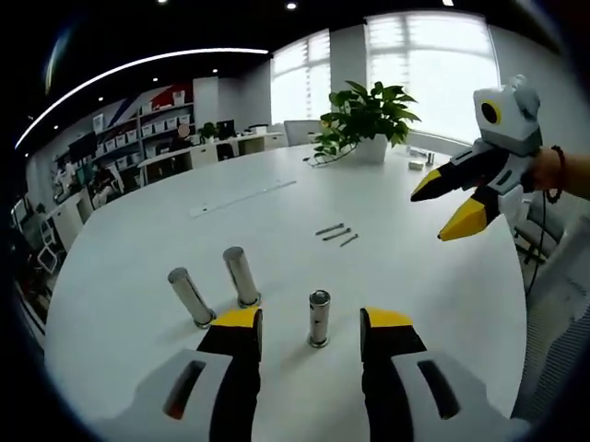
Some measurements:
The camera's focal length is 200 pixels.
Looking through the camera, the spot at pixel <212, 161> is about 2.5 m away.
The direct distance between the spot at pixel <212, 161> and the spot at pixel <201, 133> works out to 0.9 m.
In this image, the spot at pixel <201, 133> is behind the spot at pixel <341, 290> by roughly 2.6 m.
Looking through the camera, the spot at pixel <309, 76> is about 2.9 m away.
Straight-line distance, the spot at pixel <261, 125> to the spot at pixel <309, 76>: 1.5 m.
The depth of the spot at pixel <312, 105> is 3.1 m.
The spot at pixel <261, 125> appears at a camera distance of 3.8 m.
